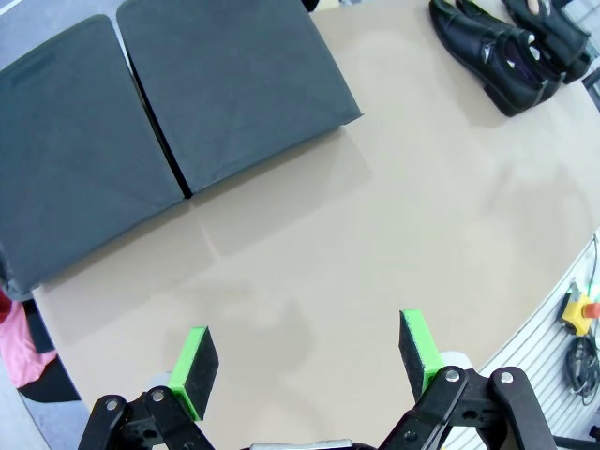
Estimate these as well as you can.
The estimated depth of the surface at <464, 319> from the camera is 42.0cm.
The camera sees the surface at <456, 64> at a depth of 51.4cm.
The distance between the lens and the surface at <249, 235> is 39.3cm.
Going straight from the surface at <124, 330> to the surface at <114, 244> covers 10.2cm.
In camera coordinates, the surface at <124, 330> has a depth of 34.5cm.
